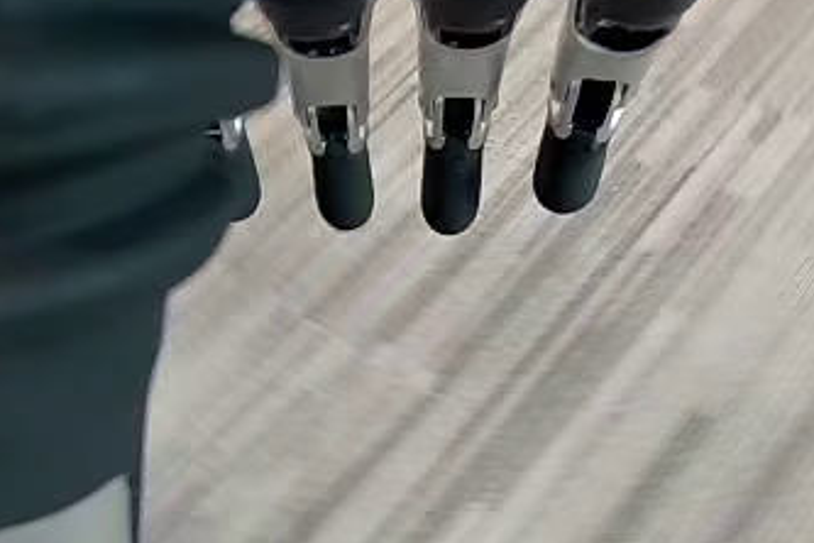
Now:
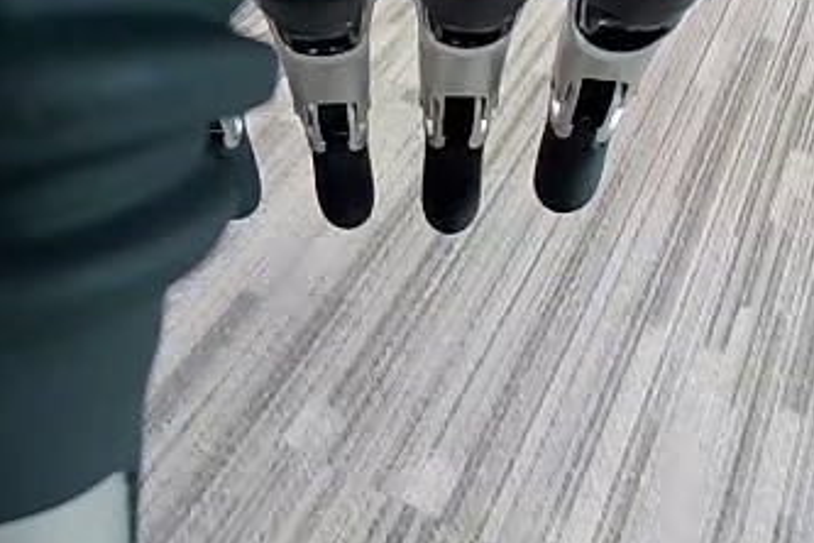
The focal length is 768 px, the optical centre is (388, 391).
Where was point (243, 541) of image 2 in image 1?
out of view
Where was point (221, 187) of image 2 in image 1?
on the gripper
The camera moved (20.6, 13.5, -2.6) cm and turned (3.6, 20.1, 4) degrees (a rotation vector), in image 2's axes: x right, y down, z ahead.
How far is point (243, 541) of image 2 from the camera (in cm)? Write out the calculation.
In image 1: out of view, so can't triangulate
Estimated depth ~ 58.3 cm
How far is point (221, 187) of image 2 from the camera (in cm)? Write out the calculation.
In image 1: it moves with the camera, so can't triangulate
Estimated depth ~ 6.2 cm
